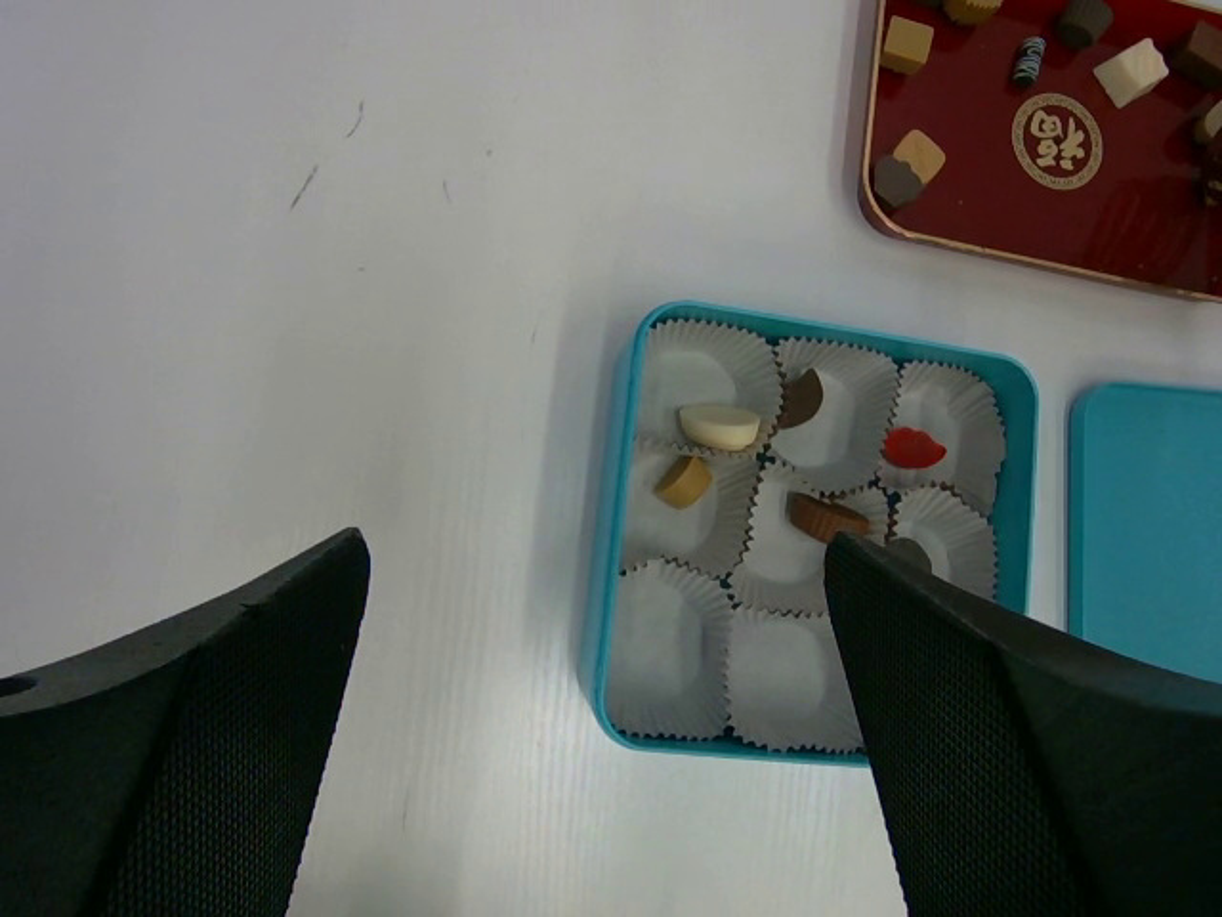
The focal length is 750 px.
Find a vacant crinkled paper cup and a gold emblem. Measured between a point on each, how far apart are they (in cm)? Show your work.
Vacant crinkled paper cup: pixel (787, 686), depth ≈ 35.3 cm
Gold emblem: pixel (1058, 142), depth ≈ 40.4 cm
Difference in the image plane ≈ 32.3 cm
Depth difference = 40.4 - 35.3 = 5.1 cm
Straight-line distance = sqrt(difference in the image plane^2 + depth difference^2) = sqrt(32.3^2 + 5.1^2) = 32.7 cm
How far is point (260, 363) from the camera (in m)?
0.334
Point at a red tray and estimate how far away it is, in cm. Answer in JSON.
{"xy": [1135, 224], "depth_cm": 40.7}
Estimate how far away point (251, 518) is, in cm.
32.8
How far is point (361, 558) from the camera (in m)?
0.148
